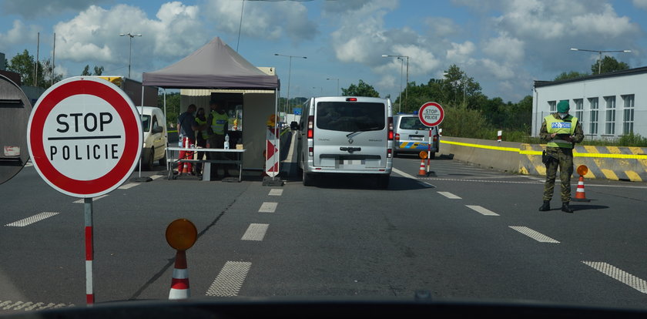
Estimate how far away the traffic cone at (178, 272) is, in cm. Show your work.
Opposite edges: (185, 251), (177, 299)
Real span ≈ 30.1 cm
Span in pixels = √((185 - 177)² + (299 - 251)²) = 49 px
Focal length ≈ 720 px
Depth = focal length · real span / span in pixels = 720 · 30.1 / 49 = 442.3 cm
